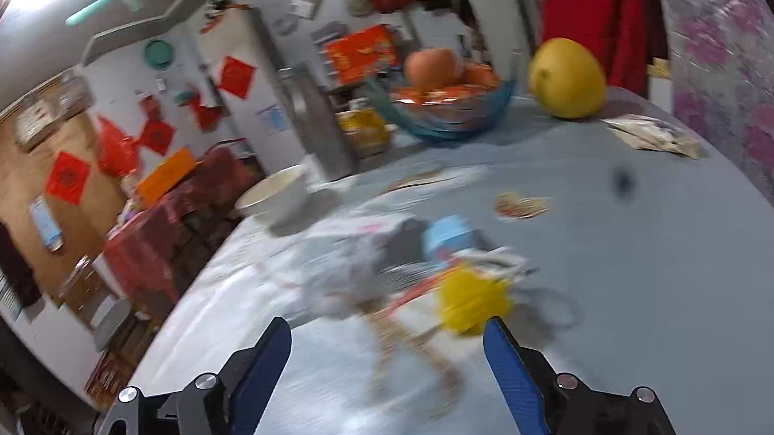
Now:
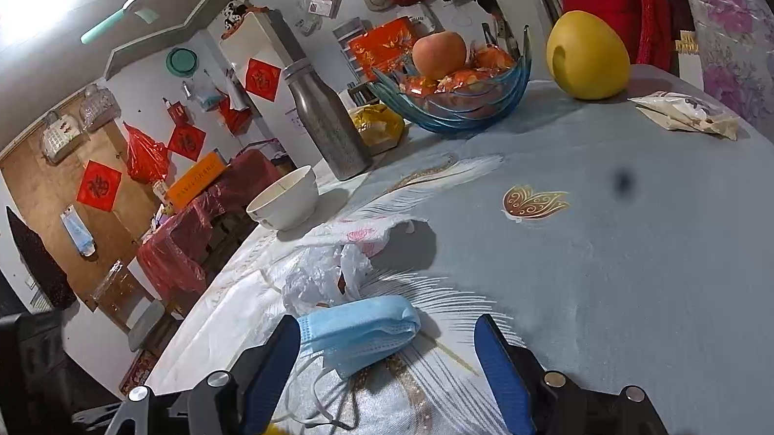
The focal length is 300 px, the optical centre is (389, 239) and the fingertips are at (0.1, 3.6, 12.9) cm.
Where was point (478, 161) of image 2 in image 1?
[466, 169]
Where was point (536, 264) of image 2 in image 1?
[528, 258]
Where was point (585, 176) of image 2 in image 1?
[566, 186]
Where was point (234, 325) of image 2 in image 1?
[231, 317]
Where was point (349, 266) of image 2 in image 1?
[363, 257]
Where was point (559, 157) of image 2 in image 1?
[541, 169]
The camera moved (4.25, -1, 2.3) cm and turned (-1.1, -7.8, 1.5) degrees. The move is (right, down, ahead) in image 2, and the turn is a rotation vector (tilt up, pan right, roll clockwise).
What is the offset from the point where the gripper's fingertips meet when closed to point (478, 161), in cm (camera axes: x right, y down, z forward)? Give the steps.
Same point in image 1: (466, 169)
Lens distortion: small
With the camera's turn undone = (466, 169) rotated by (1.1, 7.8, -1.5) degrees = (510, 157)
Parallax in x = 510 − 478 = 32 px
Pixels from centre = 510 − 389 = 121 px
Depth = (focal length × move right − pixels from centre × move ahead) ÷ parallax = (300 × 4.25 − 121 × 2.3) ÷ 32 = (1275 − 278.3) ÷ 32 = 996.7 ÷ 32 = 31.1 cm
Right of the camera ≈ 9.7 cm
Down from the camera ≈ -8.5 cm
From the fingertips = (right, down, depth) − fingertips = (9.7, -8.5, 31.1) − (0.1, 3.6, 12.9) = (9.6, -12.1, 18.2) cm
Between the fingers? no
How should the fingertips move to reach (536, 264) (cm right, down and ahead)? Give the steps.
Same point in image 1: (528, 258)
Lens distortion: small
With the camera's turn undone = (528, 258) rotated by (1.1, 7.8, -1.5) degrees = (582, 249)
Parallax in x = 582 − 536 = 46 px
Pixels from centre = 582 − 389 = 193 px
Depth = (focal length × move right − pixels from centre × move ahead) ÷ parallax = (300 × 4.25 − 193 × 2.3) ÷ 46 = (1275 − 443.9) ÷ 46 = 831.1 ÷ 46 = 18.1 cm
Right of the camera ≈ 9.7 cm
Down from the camera ≈ 1.7 cm
From the fingertips = (right, down, depth) − fingertips = (9.7, 1.7, 18.1) − (0.1, 3.6, 12.9) = (9.6, -1.9, 5.2) cm
Between the fingers? no
